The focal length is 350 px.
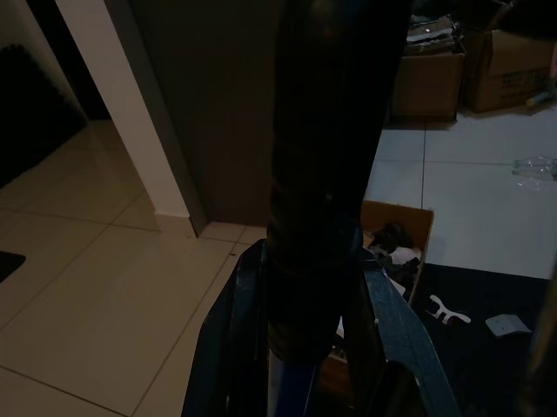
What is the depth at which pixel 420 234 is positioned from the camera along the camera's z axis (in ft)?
2.888

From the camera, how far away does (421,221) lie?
861 millimetres

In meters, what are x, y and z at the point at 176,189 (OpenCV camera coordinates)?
(-0.310, -0.057, 1.041)

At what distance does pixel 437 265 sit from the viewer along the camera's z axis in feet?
2.988

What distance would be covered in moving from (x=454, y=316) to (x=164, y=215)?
87.2 centimetres

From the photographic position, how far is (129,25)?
2.693 ft

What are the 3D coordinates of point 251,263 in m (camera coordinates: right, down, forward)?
(-0.007, 0.013, 0.085)

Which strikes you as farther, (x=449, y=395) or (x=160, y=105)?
(x=160, y=105)

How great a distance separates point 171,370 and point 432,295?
0.645 meters

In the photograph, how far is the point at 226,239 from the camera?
1119 mm

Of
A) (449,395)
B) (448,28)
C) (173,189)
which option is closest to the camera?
(449,395)

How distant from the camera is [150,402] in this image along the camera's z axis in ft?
2.508

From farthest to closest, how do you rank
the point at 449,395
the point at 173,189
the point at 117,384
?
1. the point at 173,189
2. the point at 117,384
3. the point at 449,395

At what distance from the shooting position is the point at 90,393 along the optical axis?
0.794 meters

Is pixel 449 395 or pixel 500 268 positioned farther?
pixel 500 268

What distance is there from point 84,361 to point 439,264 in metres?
0.934

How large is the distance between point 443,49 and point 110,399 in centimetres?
158.3

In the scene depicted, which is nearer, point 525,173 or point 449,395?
point 449,395

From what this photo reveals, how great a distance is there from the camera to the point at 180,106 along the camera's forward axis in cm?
93.7

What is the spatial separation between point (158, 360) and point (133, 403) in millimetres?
98

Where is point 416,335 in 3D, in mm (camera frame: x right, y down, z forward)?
(27, 25, 68)

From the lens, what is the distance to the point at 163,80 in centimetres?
90.7
